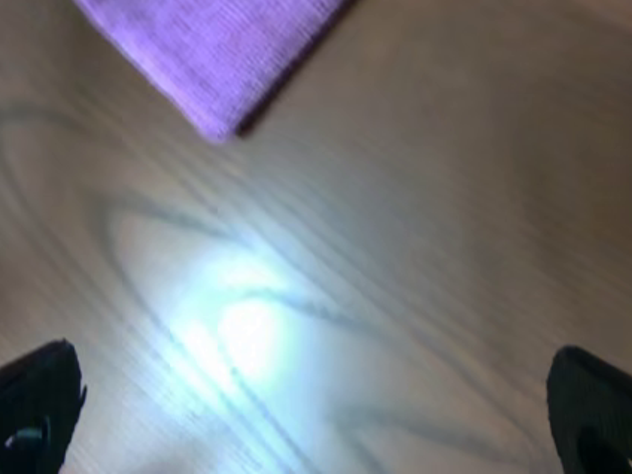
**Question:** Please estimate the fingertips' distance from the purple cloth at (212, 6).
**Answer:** ~21 cm

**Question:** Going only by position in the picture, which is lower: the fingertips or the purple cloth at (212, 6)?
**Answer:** the fingertips

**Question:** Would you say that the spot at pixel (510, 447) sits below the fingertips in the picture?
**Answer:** yes

